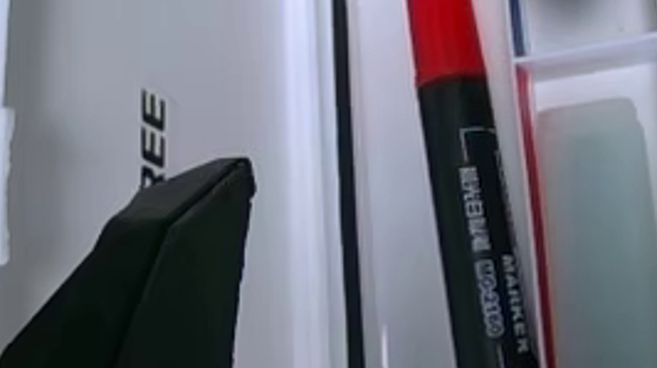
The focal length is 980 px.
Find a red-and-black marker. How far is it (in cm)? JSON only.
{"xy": [497, 361], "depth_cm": 21.4}
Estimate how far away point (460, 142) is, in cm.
23.0
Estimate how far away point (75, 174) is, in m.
0.188
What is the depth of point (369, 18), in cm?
25.7
